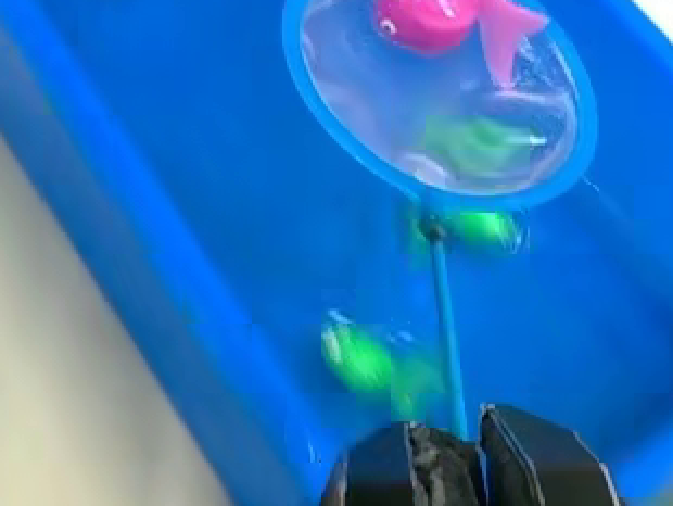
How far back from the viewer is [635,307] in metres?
0.293

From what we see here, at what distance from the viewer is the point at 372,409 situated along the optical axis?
23.6 cm

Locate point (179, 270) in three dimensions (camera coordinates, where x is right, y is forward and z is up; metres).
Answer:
(-0.033, 0.185, -0.004)

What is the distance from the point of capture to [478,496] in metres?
0.074

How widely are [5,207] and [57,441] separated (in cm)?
7.6

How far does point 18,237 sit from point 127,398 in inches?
2.37

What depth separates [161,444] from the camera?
22.6 centimetres

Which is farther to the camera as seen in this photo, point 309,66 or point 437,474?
point 309,66

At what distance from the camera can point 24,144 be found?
0.835 ft

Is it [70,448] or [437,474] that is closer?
[437,474]

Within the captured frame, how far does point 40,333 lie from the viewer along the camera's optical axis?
0.240 metres

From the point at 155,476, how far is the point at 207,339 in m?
0.063

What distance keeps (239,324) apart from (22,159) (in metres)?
0.118

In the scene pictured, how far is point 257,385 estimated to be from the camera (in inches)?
6.78

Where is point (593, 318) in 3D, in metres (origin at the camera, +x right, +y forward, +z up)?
(0.088, 0.285, -0.022)

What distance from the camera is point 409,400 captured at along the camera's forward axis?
0.778ft
